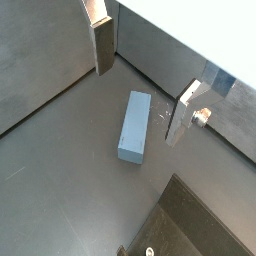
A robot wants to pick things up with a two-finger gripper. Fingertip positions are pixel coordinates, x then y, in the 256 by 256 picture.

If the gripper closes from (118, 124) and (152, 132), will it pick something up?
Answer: Yes

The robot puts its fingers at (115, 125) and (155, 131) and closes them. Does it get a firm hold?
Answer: Yes

